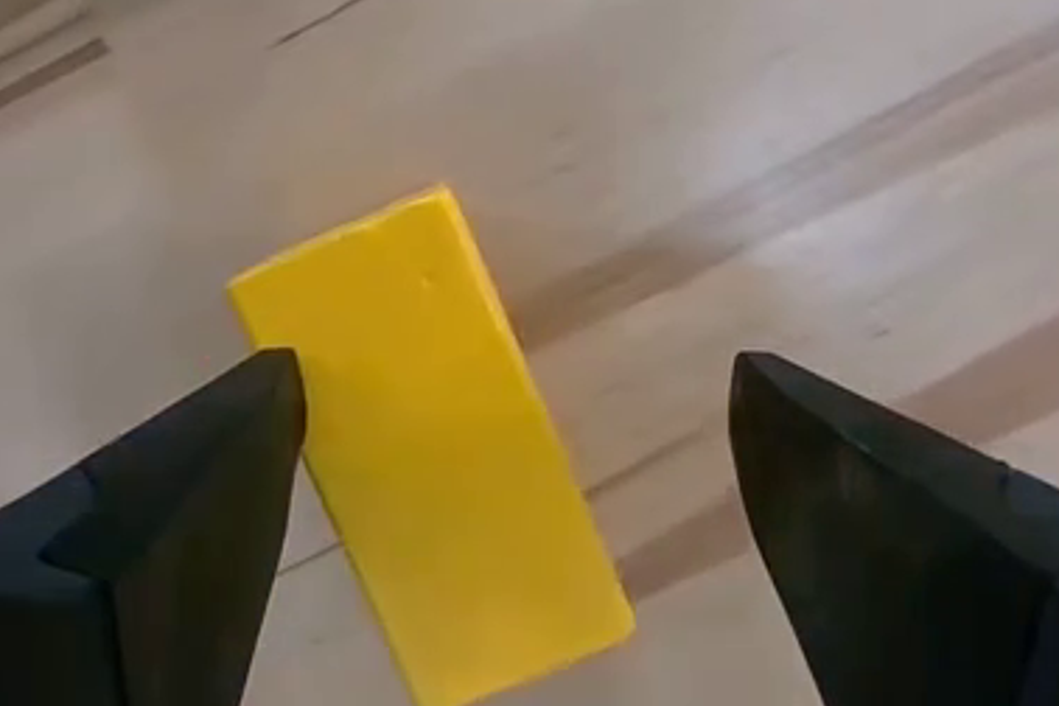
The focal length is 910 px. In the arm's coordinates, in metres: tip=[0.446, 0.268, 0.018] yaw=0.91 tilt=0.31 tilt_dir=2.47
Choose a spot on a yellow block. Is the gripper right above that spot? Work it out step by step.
Yellow block: pixel (455, 502)
Going straight down, the gripper lands at: (524, 398)
Gap right in the picture ~ -0.008 m
Gap up in the picture ~ -0.010 m
Picture right, in the arm's axes = (cos(yaw), sin(yaw)) = (cos(0.91), sin(0.91)) = (0.614, 0.790)
Picture up, in the arm's axes = (-sin(yaw), cos(yaw)) = (-0.790, 0.614)
Move = gap right * picture right + gap up * picture up = -0.008 * (0.614, 0.790) + (-0.010) * (-0.790, 0.614) = (0.003, -0.012) m
New position = tip + move = (0.446, 0.268) + (0.003, -0.012) = (0.449, 0.256) m
Length of the move = sqrt(0.003**2 + (-0.012)**2) = 0.012 m
Lined up (within 0.02 m)? 0.012 < 0.02, so yes
